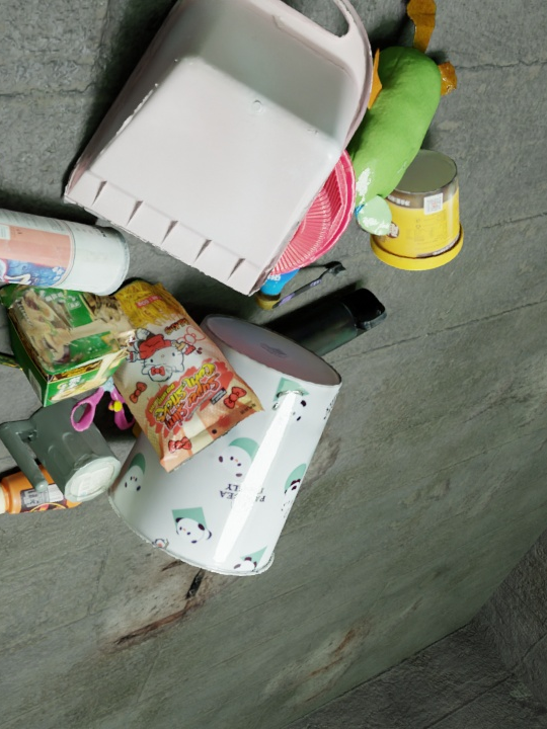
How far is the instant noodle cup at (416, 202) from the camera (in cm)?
118.5
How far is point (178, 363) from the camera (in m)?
0.998
